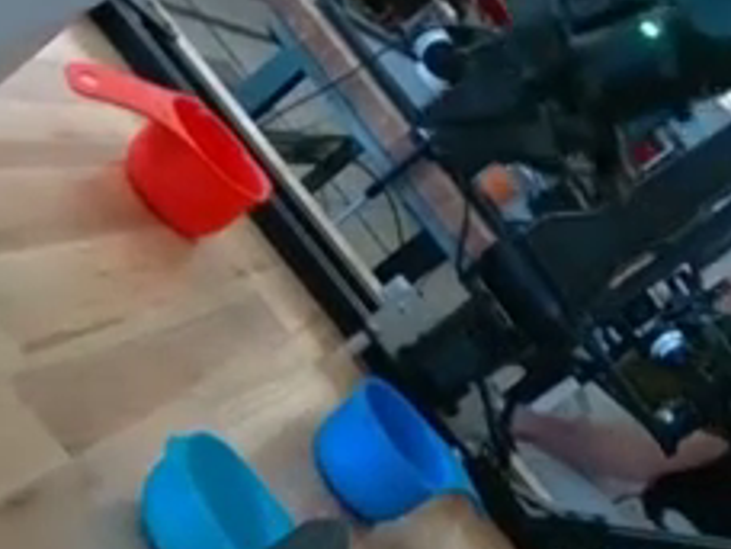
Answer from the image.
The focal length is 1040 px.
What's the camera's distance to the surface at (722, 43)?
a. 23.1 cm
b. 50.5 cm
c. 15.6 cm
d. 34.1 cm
b. 50.5 cm
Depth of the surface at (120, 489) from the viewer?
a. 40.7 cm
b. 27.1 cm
a. 40.7 cm
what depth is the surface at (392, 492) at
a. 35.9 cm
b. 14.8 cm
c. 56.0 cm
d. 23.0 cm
c. 56.0 cm
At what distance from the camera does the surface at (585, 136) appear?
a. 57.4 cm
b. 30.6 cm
a. 57.4 cm
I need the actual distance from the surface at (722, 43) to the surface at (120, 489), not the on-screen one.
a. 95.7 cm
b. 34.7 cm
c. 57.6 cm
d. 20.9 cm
b. 34.7 cm
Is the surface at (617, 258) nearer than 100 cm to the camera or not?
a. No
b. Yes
b. Yes
